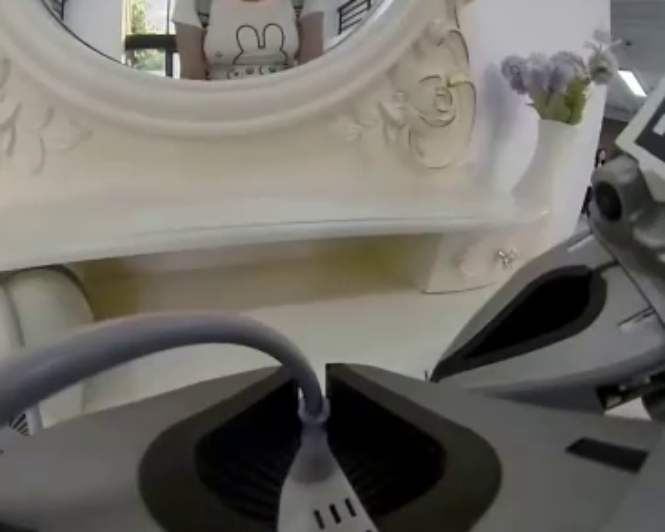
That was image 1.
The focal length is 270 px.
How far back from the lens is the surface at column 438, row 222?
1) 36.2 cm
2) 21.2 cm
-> 2
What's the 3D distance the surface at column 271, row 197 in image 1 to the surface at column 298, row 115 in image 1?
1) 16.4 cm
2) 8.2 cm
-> 2
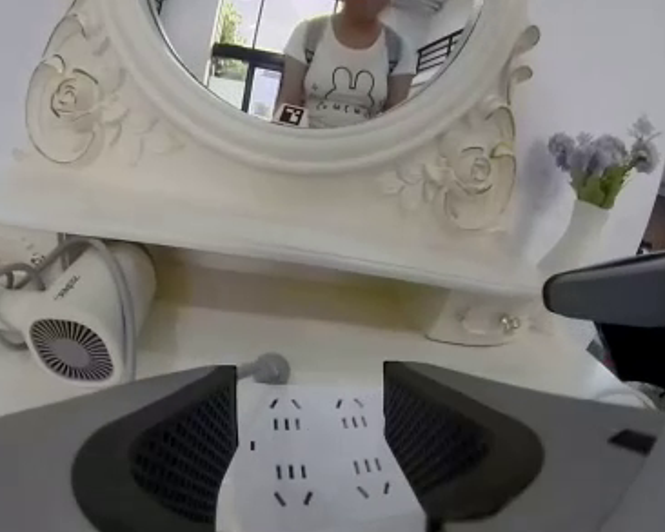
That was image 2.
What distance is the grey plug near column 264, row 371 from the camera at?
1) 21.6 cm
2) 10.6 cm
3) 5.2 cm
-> 1
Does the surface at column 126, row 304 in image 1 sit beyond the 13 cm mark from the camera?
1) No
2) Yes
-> 2
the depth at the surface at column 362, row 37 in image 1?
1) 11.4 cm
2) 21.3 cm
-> 2
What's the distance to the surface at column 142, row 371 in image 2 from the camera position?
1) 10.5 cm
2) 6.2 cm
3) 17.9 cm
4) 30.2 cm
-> 3
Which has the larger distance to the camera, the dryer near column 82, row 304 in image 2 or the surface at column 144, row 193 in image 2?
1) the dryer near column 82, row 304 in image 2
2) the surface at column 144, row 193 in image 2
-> 2
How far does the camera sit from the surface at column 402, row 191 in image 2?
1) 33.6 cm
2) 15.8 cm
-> 1
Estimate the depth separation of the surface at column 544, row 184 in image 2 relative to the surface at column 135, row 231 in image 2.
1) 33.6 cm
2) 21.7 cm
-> 2
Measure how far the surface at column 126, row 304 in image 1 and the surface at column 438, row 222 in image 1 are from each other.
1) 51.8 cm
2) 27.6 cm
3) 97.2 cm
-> 2
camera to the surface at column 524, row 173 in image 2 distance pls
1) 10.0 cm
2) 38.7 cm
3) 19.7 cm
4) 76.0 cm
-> 2
